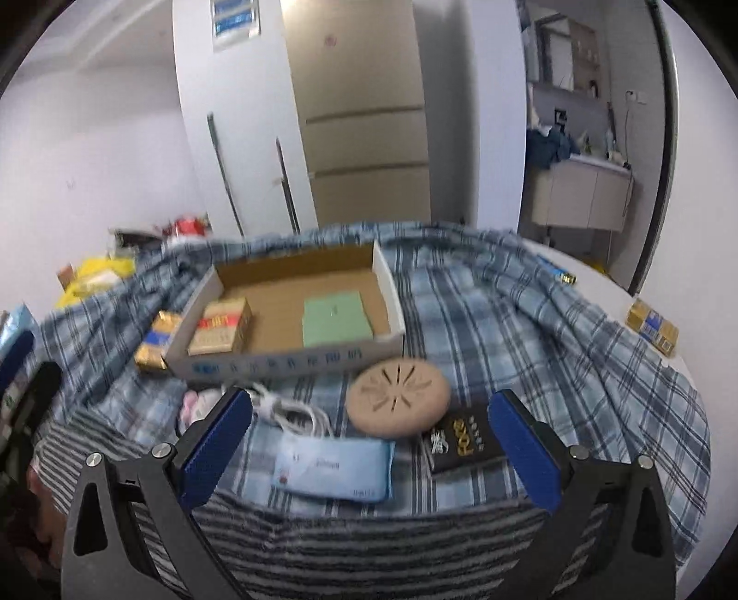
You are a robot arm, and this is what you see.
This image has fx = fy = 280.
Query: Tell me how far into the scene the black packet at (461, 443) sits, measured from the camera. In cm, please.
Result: Its depth is about 17.2 cm.
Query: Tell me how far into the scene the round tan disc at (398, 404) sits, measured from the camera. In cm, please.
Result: Its depth is about 19.5 cm.
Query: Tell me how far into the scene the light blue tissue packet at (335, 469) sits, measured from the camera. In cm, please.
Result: Its depth is about 16.0 cm.
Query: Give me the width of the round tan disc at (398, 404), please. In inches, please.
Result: It measures about 3.2 in.
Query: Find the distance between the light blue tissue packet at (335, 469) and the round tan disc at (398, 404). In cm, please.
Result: Close to 6.5 cm.
